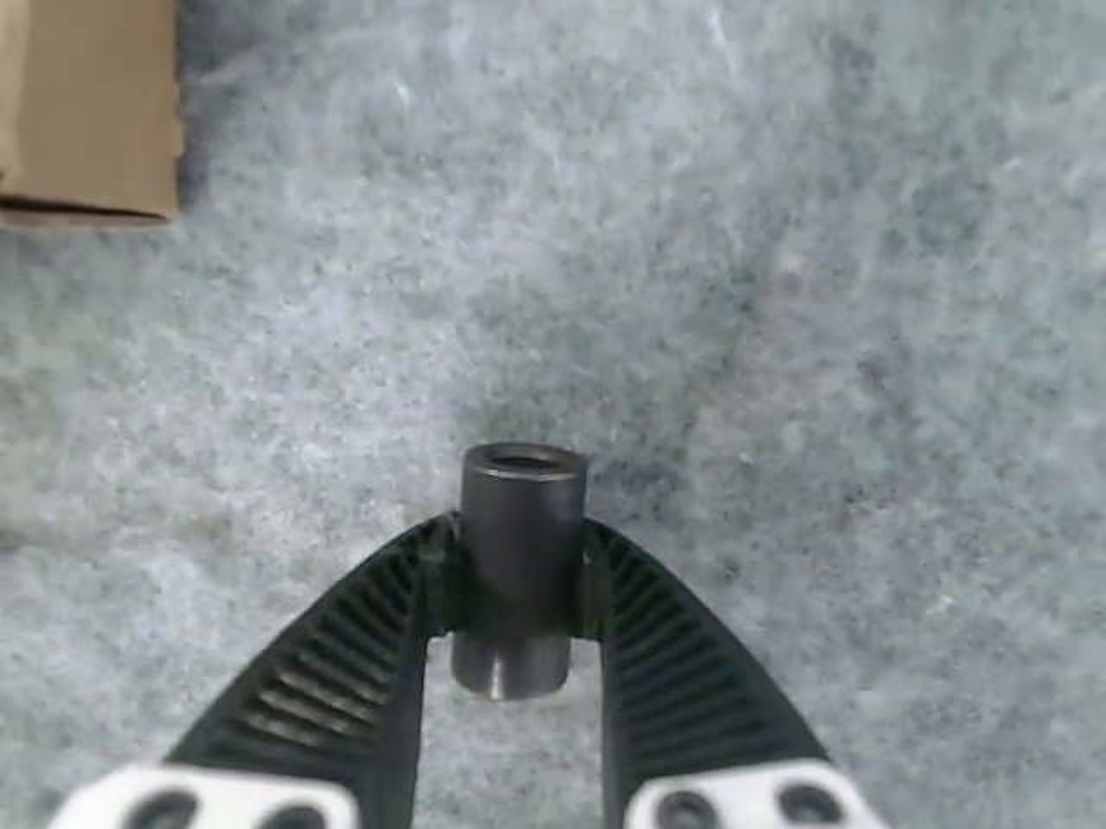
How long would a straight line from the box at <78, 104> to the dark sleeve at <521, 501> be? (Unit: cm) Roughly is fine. ~8 centimeters
